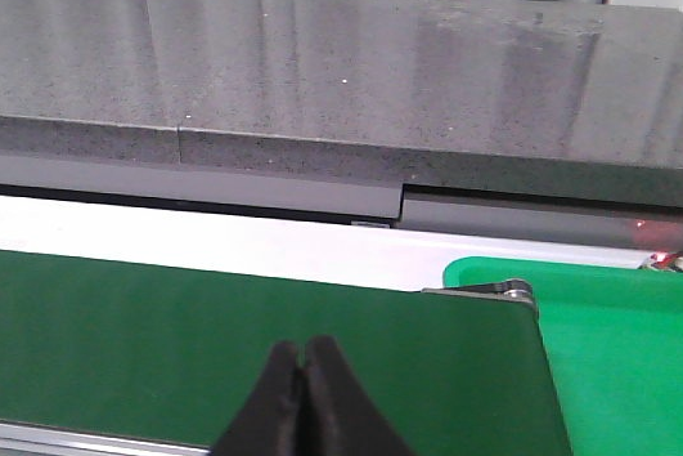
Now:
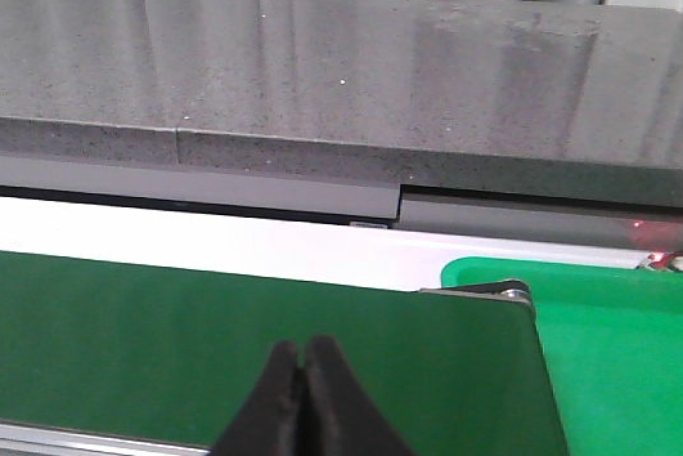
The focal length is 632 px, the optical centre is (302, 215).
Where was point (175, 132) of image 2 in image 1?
[177, 131]
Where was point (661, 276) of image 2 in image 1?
[664, 276]
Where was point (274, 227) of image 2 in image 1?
[276, 226]
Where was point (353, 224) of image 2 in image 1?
[355, 224]
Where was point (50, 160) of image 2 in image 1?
[52, 159]
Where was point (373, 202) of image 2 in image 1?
[375, 202]
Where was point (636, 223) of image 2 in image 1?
[638, 223]
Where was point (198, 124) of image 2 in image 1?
[200, 123]
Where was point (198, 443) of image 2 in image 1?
[200, 443]
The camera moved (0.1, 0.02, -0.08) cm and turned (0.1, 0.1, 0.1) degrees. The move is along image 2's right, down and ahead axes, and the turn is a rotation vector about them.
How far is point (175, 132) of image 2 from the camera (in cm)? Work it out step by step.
Same point in image 1: (177, 131)
Lens distortion: small
Corrected for the turn = (177, 131) rotated by (-0.1, -0.1, -0.1) degrees = (176, 132)
Parallax in x = 176 - 175 = 1 px, too small to triangulate
Depth ≈ 61.1 cm
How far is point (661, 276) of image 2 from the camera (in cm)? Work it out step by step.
Same point in image 1: (664, 276)
Lens distortion: small
Corrected for the turn = (664, 276) rotated by (-0.1, -0.1, -0.1) degrees = (663, 276)
Parallax in x = 663 - 661 = 2 px, too small to triangulate
Depth ≈ 53.3 cm
